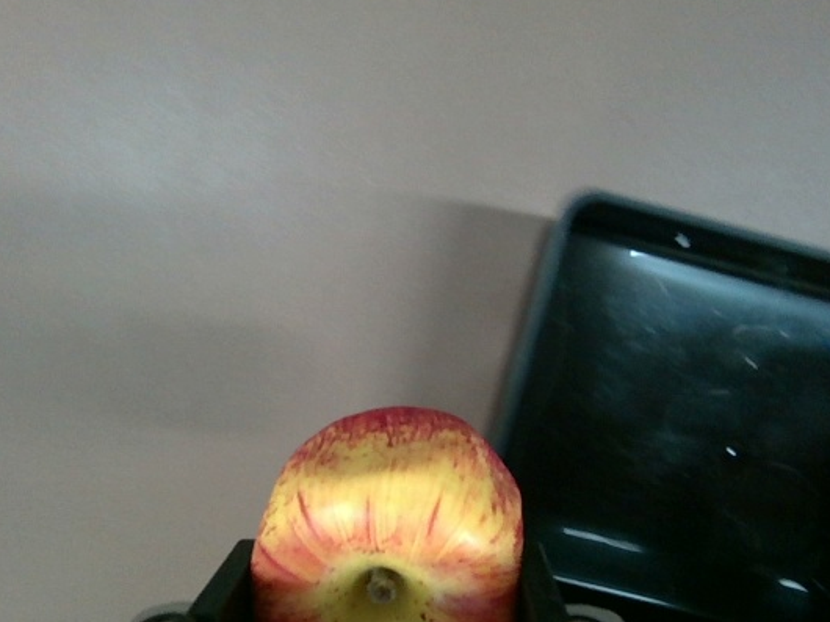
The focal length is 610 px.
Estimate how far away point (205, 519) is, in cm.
40.1
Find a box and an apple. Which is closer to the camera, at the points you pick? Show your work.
Box: at (735, 431), depth ≈ 37.0 cm
Apple: at (387, 566), depth ≈ 13.2 cm
Compare the depths: 13.2 < 37.0
Closer: apple
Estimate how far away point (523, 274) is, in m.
0.358
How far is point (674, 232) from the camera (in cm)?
28.6
